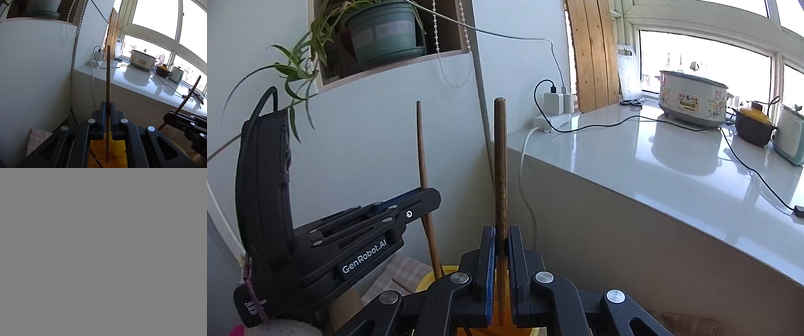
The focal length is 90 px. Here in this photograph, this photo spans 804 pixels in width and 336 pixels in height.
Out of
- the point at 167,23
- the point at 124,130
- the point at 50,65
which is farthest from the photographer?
the point at 167,23

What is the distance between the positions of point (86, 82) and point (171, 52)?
103.4 cm

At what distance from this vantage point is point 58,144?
4.8 centimetres

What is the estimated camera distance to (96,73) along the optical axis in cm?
40.0

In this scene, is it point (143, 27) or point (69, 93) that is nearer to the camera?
point (69, 93)

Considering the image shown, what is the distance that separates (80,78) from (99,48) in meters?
0.241

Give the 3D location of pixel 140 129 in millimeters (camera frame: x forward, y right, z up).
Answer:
(70, 34, -44)

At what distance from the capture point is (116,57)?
0.923 metres

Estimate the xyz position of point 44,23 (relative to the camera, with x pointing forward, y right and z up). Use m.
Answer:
(0.163, -0.174, 0.173)

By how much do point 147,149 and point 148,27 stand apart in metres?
1.110

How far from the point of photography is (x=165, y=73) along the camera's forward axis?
2.322 ft

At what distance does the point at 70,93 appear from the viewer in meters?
0.454

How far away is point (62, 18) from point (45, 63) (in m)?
0.228

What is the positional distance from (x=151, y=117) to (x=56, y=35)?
1.641ft

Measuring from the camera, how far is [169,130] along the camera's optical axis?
12.37 inches

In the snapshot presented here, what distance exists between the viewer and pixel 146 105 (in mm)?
324

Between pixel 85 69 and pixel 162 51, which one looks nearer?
pixel 85 69

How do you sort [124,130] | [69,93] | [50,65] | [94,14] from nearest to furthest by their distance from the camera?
1. [124,130]
2. [50,65]
3. [94,14]
4. [69,93]

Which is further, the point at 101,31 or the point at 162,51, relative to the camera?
the point at 162,51

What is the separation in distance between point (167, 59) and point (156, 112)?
86.5 cm

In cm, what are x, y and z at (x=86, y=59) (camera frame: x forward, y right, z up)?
(46.1, -9.6, 13.4)

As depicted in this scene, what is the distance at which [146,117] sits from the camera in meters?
0.343

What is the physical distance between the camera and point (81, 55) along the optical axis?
407 mm
